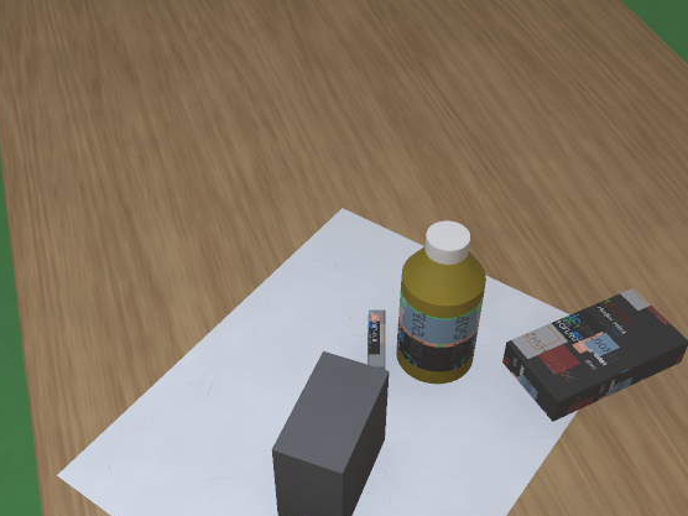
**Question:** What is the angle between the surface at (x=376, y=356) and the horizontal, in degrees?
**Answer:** 0 deg

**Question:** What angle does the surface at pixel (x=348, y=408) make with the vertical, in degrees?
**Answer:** 90 deg

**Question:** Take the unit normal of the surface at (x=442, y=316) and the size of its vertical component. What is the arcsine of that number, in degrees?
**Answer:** 0 deg

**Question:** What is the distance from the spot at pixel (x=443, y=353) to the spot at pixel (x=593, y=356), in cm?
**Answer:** 11.2 cm

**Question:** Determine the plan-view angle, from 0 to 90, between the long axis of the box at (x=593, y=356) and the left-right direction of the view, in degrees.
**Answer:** 28 deg

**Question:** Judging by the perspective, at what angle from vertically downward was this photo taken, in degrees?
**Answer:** 46 deg

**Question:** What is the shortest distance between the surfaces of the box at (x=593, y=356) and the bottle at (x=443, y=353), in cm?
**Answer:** 2.2 cm

